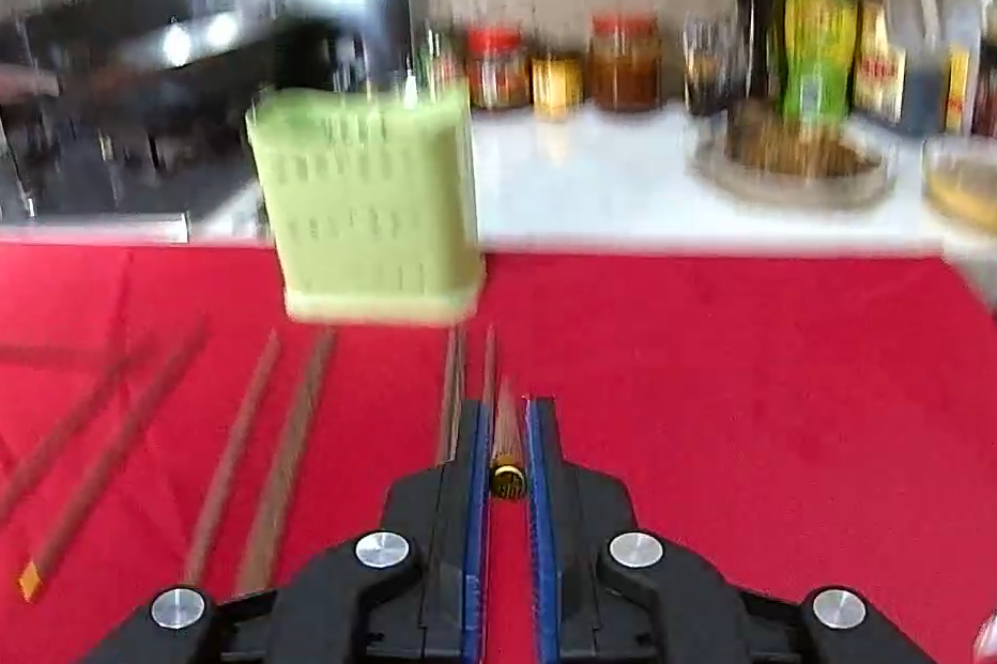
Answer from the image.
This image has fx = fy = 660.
Query: narrower than 0.3m, the light green utensil holder? (yes/no)
Result: Yes.
Query: What's the camera's distance to the like chopstick seen at (41, 567), in m?
Result: ~0.248m.
